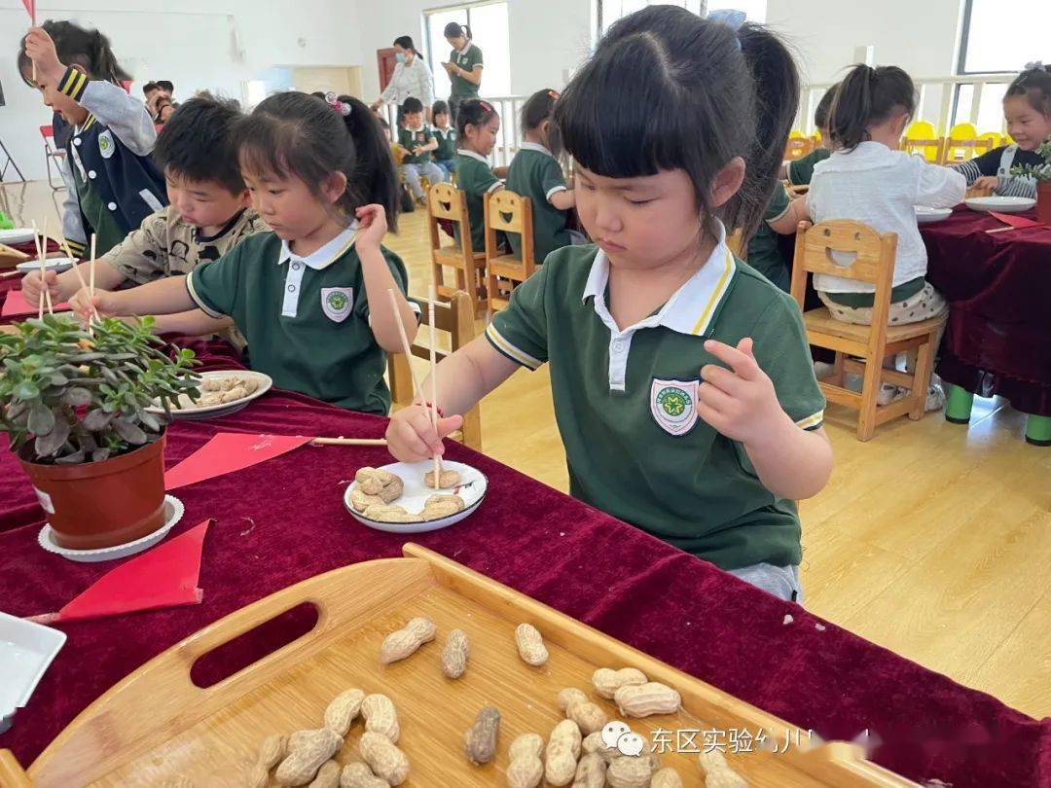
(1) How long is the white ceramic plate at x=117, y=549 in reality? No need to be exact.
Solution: 13 cm
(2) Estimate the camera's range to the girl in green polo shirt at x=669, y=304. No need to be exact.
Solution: 122 cm
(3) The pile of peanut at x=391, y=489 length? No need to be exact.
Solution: 12 cm
